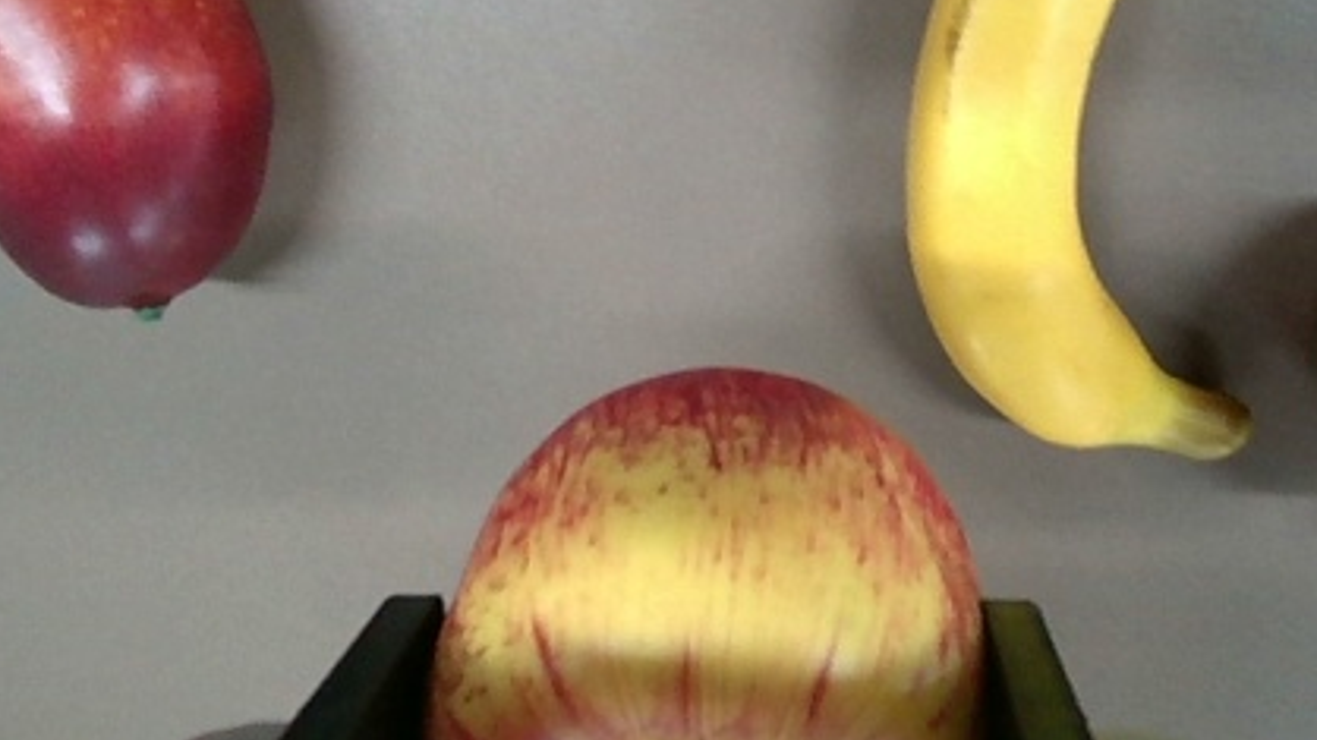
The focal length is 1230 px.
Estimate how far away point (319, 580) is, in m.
0.326
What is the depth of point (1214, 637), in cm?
32.5
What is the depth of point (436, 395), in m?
0.312
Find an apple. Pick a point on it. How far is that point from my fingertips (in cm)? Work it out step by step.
Where the fingertips would meet: at (708, 689), depth ~ 16.4 cm
Apple: at (701, 732), depth ~ 12.9 cm
Ahead = object depth - fingertip depth = 12.9 - 16.4 = -3.5 cm
Right of the fingertips ~ 0.1 cm
Down from the fingertips ~ -0.9 cm
Distance = sqrt(ahead**2 + right**2 + down**2) = sqrt((-3.5)**2 + 0.1**2 + (-0.9)**2) = 3.6 cm
